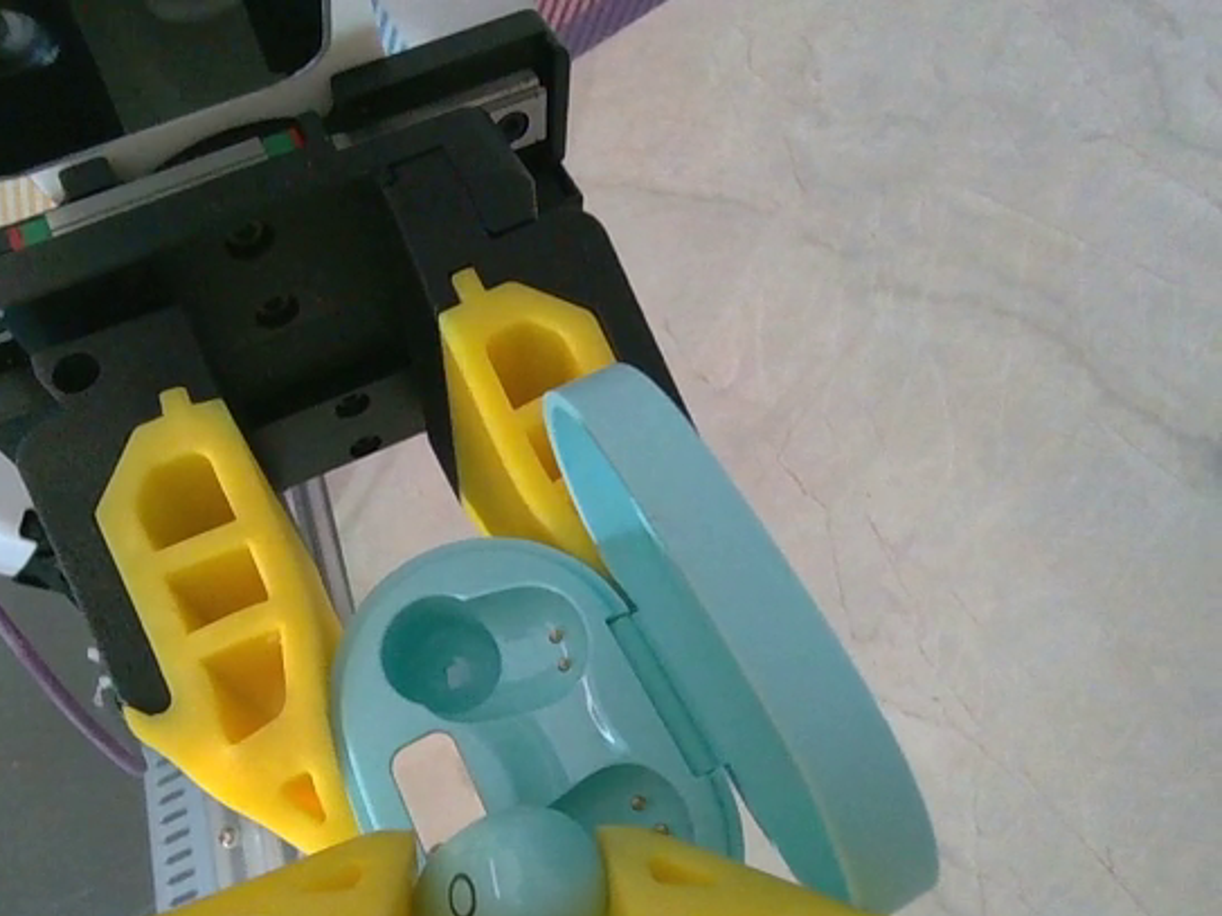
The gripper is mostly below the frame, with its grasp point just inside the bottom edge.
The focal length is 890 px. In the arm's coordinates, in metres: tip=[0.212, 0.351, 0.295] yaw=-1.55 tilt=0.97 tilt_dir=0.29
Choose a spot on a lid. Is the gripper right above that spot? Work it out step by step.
Lid: pixel (615, 417)
Going straight down, the gripper lands at: (505, 876)
Error right in the image ~ 0.019 m
Error up in the image ~ 0.043 m
Image right, in the arm's axes = (cos(yaw), sin(yaw)) = (cos(-1.55), sin(-1.55)) = (0.021, -1.000)
Image up, in the arm's axes = (-sin(yaw), cos(yaw)) = (1.000, 0.021)
Move = error right * image right + error up * image up = 0.019 * (0.021, -1.000) + 0.043 * (1.000, 0.021) = (0.043, -0.018) m
Goal = tip + move = (0.212, 0.351) + (0.043, -0.018) = (0.255, 0.333) m
Distance to move = sqrt(0.043**2 + (-0.018)**2) = 0.047 m
Lined up (within 0.02 m)? 0.047 >= 0.02, so no
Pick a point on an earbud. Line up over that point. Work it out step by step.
Earbud: pixel (509, 901)
Going straight down, the gripper lands at: (505, 876)
Error right in the image ~ 0.005 m
Error up in the image ~ -0.004 m
Image right, in the arm's axes = (cos(yaw), sin(yaw)) = (cos(-1.55), sin(-1.55)) = (0.021, -1.000)
Image up, in the arm's axes = (-sin(yaw), cos(yaw)) = (1.000, 0.021)
Move = error right * image right + error up * image up = 0.005 * (0.021, -1.000) + (-0.004) * (1.000, 0.021) = (-0.004, -0.005) m
Goal = tip + move = (0.212, 0.351) + (-0.004, -0.005) = (0.208, 0.346) m
Distance to move = sqrt((-0.004)**2 + (-0.005)**2) = 0.006 m
Lined up before moving (within 0.02 m)? 0.006 < 0.02, so yes
